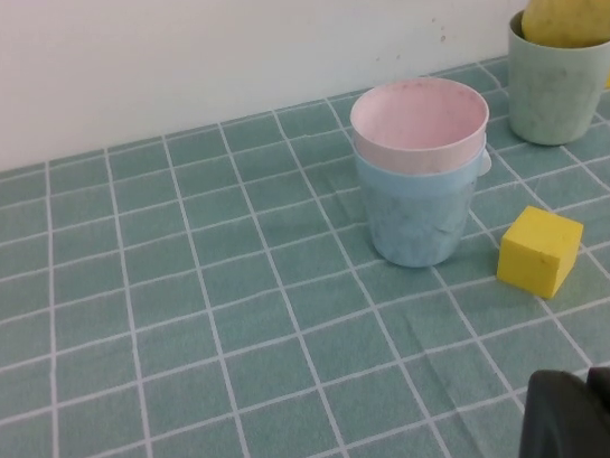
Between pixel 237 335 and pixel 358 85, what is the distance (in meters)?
0.300

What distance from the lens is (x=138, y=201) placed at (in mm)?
533

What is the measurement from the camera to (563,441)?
88 millimetres

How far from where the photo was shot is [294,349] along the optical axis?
1.323ft

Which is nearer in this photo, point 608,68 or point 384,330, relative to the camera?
point 384,330

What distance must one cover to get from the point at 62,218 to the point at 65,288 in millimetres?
80

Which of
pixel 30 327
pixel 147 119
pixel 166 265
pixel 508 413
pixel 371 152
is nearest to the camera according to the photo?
pixel 508 413

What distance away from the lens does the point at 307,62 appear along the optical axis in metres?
0.597

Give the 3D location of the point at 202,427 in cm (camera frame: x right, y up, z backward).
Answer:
(-5.6, -10.8, -36.9)

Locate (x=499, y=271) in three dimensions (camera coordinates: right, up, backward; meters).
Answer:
(0.122, -0.027, -0.425)

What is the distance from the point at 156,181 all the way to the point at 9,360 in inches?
7.27

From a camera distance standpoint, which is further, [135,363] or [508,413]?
[135,363]

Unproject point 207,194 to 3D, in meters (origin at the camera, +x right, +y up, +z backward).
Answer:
(-0.075, 0.027, -0.530)

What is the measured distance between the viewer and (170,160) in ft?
1.873

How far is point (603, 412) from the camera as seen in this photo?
9.5 centimetres

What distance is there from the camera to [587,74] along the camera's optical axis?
48.6 cm

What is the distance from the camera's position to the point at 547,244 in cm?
39.9

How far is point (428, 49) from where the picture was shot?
62.2 centimetres

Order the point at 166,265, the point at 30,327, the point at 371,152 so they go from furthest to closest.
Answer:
1. the point at 166,265
2. the point at 30,327
3. the point at 371,152

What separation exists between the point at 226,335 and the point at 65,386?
9.7 cm

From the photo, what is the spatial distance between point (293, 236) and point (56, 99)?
0.235 meters

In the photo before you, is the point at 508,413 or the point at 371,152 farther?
the point at 371,152

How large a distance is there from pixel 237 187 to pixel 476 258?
19.4 cm
